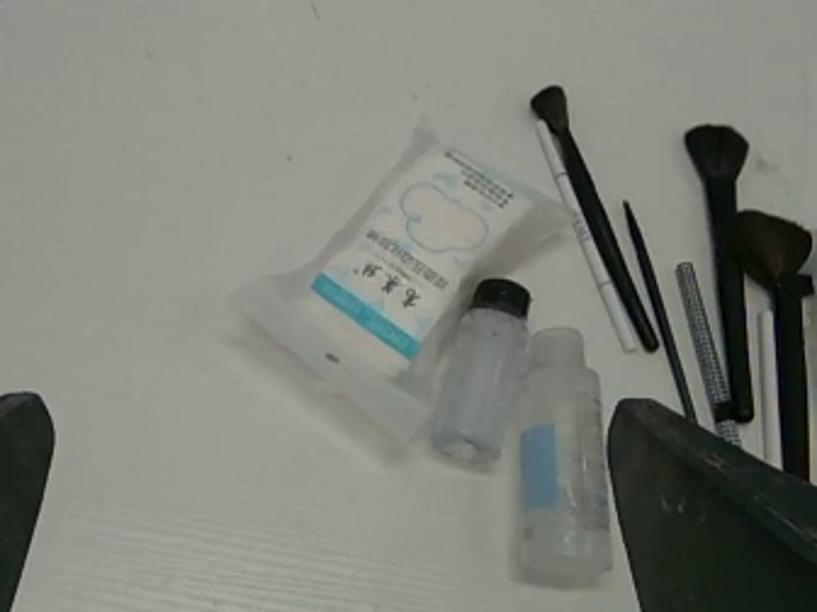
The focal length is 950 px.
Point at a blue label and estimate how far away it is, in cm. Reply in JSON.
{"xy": [538, 445], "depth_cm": 44.1}
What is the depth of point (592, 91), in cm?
58.4
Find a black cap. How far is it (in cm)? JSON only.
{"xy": [502, 295], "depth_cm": 47.8}
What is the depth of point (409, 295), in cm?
46.4
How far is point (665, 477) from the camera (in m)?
0.123
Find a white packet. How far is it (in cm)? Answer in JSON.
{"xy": [365, 314], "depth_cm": 46.4}
